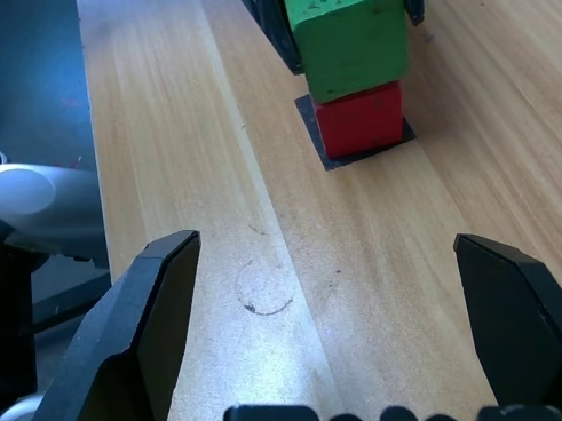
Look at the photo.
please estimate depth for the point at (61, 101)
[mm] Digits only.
1497

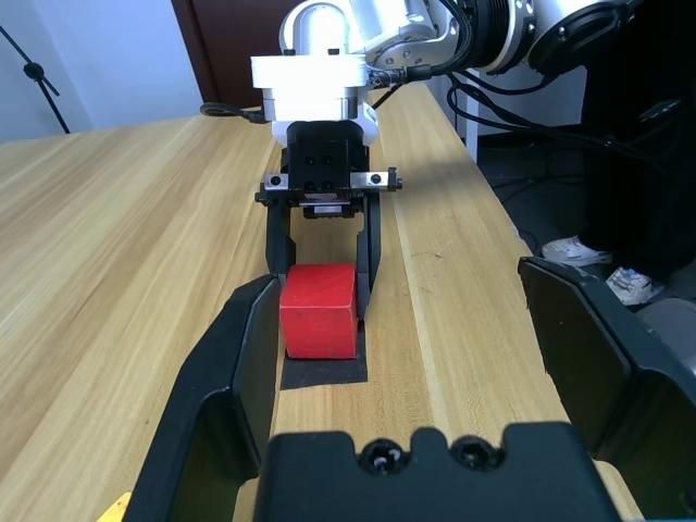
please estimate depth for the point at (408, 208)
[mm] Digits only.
378

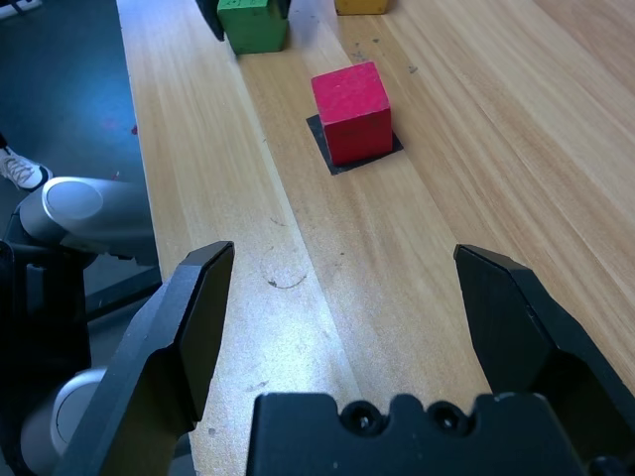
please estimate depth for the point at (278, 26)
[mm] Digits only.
293

